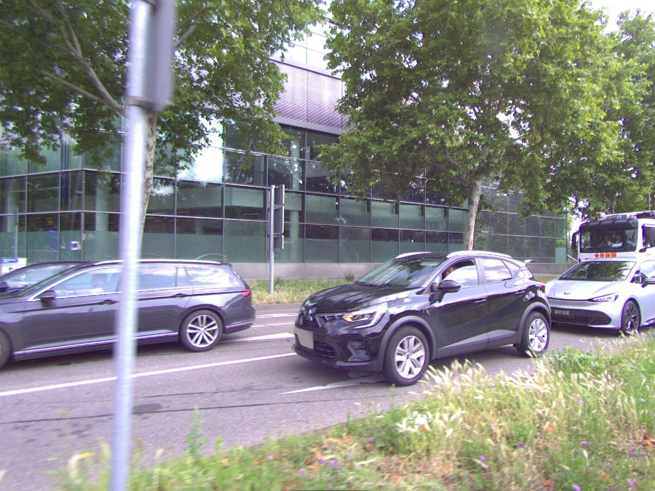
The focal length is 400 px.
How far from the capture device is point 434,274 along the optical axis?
2.13m

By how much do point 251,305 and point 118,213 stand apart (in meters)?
16.5

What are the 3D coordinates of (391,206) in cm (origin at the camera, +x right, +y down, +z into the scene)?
(690, -400, 4290)

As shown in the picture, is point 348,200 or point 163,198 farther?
point 348,200

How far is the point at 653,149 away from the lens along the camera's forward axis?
78.6 feet

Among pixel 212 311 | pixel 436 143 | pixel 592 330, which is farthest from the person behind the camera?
pixel 592 330

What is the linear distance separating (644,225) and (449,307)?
14317mm

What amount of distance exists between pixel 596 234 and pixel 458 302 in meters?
15.0

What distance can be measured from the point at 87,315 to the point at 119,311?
0.43m

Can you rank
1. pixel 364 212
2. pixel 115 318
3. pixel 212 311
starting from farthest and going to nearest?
pixel 364 212, pixel 212 311, pixel 115 318

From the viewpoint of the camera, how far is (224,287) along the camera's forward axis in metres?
6.83

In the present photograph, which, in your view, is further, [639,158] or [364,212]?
[364,212]

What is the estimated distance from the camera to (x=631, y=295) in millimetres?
8354

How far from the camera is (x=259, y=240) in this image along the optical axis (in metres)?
66.0

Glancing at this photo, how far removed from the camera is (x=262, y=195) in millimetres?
33211

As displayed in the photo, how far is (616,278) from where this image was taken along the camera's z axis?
29.3 ft

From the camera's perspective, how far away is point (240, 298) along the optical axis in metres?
6.87

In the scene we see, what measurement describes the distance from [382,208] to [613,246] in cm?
2052

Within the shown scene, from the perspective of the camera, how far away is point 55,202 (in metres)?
42.9

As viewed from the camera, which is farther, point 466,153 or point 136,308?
point 136,308

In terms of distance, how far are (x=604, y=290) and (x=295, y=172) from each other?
92.2ft

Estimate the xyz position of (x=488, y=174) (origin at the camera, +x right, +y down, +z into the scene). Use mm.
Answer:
(8274, -3496, 20487)

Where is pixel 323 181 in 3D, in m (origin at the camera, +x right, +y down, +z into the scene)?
(-0.27, -4.05, 26.62)
